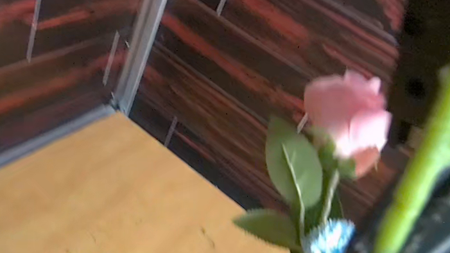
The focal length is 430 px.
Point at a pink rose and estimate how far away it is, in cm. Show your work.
Location: (348, 127)
Edges: (336, 75), (364, 174)
Apparent size = sqrt((364 - 336)**2 + (174 - 75)**2) = 103 px
Physical size ~ 6.1 cm
Distance from the camera = focal length * physical size / apparent size = 430 * 6.1 / 103 = 25.5 cm
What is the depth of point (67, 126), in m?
0.823
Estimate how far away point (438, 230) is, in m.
0.100
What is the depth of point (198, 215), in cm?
77.5
